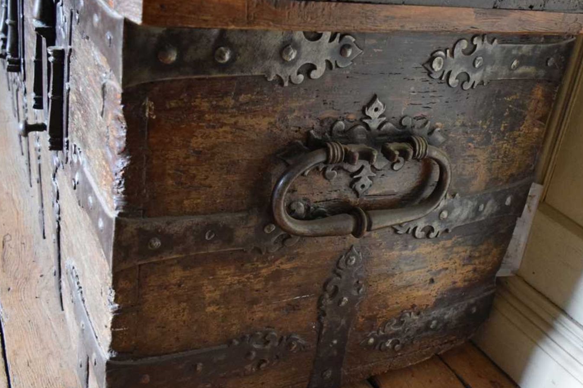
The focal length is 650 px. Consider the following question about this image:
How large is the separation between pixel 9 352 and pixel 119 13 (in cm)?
69

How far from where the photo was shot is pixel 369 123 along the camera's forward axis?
33.6 inches

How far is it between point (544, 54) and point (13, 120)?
1.55 m

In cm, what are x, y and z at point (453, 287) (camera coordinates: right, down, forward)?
(28, 16, 111)

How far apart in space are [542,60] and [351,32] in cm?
35

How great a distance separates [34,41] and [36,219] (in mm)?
403

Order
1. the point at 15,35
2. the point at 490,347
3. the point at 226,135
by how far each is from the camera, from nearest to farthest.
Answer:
the point at 226,135
the point at 490,347
the point at 15,35

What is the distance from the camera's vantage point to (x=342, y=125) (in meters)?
0.84

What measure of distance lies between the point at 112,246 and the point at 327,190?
0.28m

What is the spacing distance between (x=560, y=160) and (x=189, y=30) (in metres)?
0.71

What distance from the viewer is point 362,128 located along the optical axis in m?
0.85

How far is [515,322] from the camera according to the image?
1180 millimetres

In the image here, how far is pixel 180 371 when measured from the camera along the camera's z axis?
2.98ft

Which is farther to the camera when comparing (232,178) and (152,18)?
(232,178)

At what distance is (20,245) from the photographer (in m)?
1.40

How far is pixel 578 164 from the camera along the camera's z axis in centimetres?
106

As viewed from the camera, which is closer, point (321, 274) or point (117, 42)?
point (117, 42)

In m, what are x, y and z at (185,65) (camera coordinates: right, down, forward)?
(-0.11, -0.14, 0.70)

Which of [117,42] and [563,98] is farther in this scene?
[563,98]

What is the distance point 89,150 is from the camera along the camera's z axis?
860mm

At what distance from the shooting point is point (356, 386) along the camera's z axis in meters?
1.13

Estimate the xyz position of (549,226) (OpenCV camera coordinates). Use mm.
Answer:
(450, 57, 1115)

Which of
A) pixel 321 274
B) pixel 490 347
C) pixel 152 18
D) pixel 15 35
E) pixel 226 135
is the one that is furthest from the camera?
pixel 15 35
